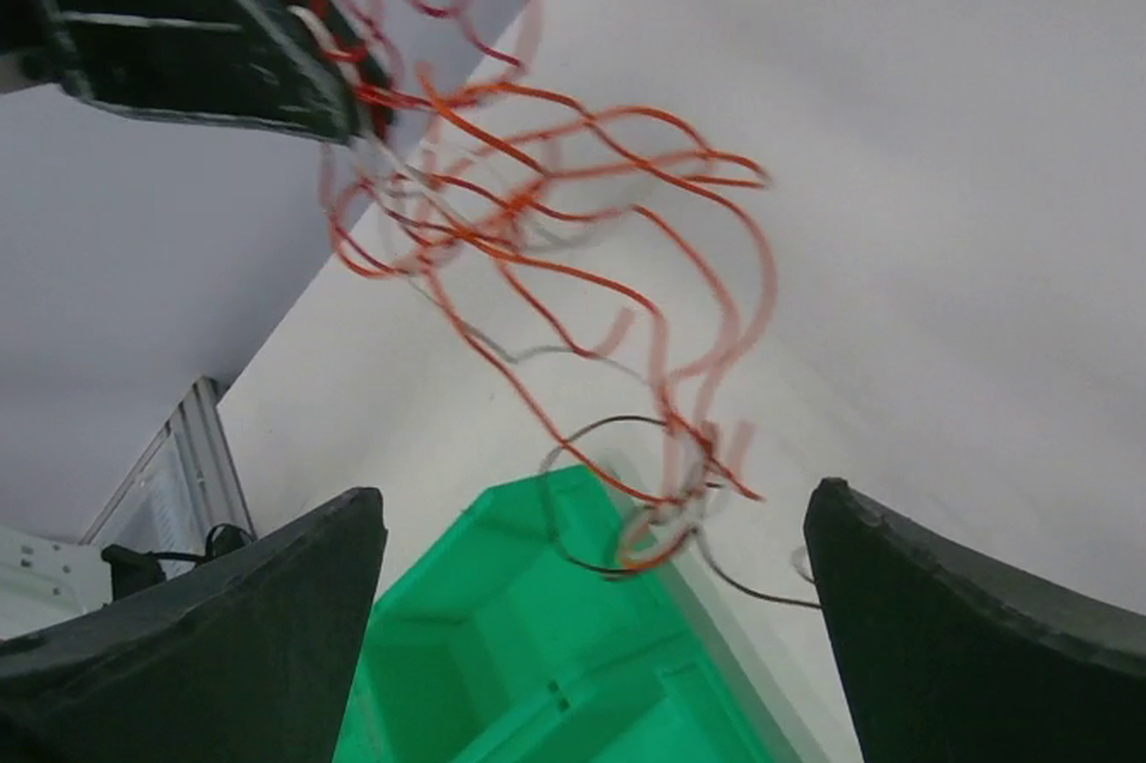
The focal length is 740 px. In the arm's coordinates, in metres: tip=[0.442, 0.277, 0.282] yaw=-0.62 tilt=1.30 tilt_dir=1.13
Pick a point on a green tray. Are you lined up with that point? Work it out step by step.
Green tray: at (543, 703)
Where the gripper would land if lowered straight down: (898, 608)
Error right in the image ≈ -0.155 m
Error up in the image ≈ -0.042 m
Image right, in the arm's axes = (cos(yaw), sin(yaw)) = (cos(-0.62), sin(-0.62)) = (0.814, -0.581)
Image up, in the arm's axes = (-sin(yaw), cos(yaw)) = (0.581, 0.814)
Move = error right × image right + error up × image up = -0.155 × (0.814, -0.581) + (-0.042) × (0.581, 0.814) = (-0.151, 0.056) m
Goal = tip + move = (0.442, 0.277) + (-0.151, 0.056) = (0.291, 0.333) m
Length of the move = √((-0.151)² + 0.056²) = 0.161 m
Lined up (within 0.02 m)? 0.161 ≥ 0.02, so no
